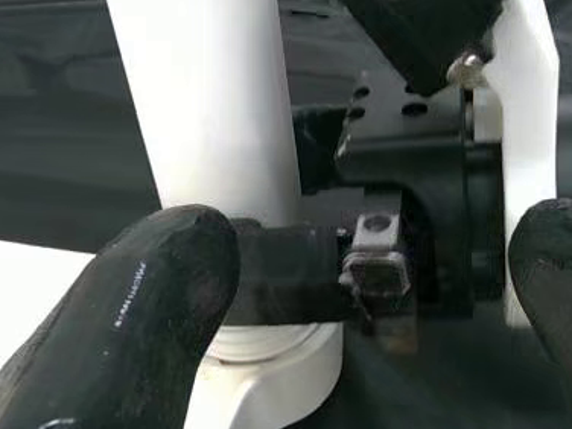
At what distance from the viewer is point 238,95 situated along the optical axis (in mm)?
143

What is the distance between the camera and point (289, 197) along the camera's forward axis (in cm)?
16.6

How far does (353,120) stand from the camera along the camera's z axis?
0.140 metres

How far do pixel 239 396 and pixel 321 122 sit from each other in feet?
0.293

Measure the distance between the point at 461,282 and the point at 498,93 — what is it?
1.70 inches

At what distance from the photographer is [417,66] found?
0.119 m

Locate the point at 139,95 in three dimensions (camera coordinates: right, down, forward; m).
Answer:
(-0.035, -0.029, 0.149)

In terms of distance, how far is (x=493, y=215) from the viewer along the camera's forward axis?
0.128 m

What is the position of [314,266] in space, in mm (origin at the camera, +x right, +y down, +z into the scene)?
(6, 11, 133)

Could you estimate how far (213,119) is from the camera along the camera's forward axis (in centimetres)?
14.4

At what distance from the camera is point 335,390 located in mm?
235

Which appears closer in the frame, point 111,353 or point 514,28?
point 111,353

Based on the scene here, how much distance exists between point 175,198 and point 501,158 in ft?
0.264

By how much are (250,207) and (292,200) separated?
1.5 centimetres

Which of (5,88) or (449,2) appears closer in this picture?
(449,2)

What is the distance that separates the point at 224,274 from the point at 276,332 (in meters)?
0.097

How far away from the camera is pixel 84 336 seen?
2.55 inches

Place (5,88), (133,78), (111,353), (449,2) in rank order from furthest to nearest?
(5,88), (133,78), (449,2), (111,353)

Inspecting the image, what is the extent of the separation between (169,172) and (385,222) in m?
0.059

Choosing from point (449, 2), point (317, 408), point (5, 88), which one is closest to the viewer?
point (449, 2)

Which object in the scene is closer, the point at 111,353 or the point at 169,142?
the point at 111,353

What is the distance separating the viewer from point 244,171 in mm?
152

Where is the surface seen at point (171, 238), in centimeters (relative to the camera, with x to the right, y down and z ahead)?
(-1.5, 0.3, 8.4)
